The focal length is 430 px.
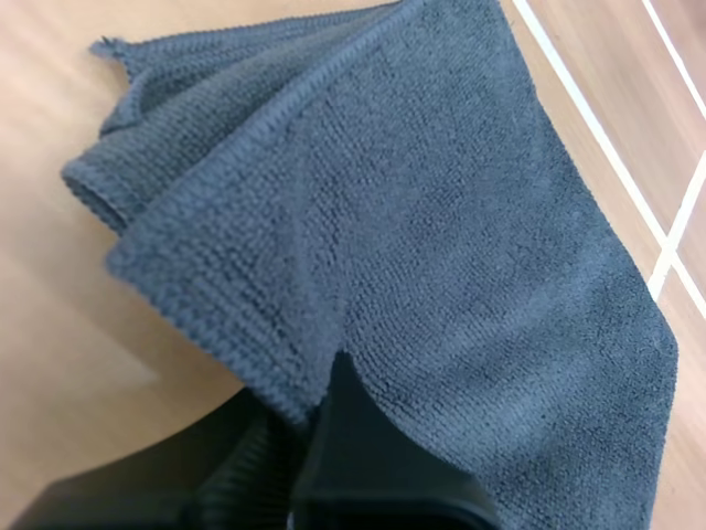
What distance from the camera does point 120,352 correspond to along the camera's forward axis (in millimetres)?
106

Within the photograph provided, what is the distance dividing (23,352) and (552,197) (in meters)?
0.208

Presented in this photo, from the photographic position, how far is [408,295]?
14.3cm

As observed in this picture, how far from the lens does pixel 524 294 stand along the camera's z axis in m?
0.178

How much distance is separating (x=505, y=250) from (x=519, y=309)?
0.025 m

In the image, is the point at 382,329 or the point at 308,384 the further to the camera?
the point at 382,329

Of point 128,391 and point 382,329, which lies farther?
point 382,329

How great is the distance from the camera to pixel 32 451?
9.4 cm

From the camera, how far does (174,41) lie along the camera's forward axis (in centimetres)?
12.3

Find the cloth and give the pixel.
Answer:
(441,253)

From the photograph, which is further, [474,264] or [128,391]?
[474,264]

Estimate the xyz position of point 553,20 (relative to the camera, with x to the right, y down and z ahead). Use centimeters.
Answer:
(11.2, -13.8, 24.7)

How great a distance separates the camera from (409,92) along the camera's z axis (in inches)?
5.97

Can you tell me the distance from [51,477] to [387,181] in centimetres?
11.8

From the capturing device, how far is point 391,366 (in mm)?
132

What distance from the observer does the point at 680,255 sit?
10.96 inches

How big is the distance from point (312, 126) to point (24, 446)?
0.102m

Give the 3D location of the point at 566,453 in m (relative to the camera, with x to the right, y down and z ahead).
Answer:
(0.080, 0.075, 0.165)
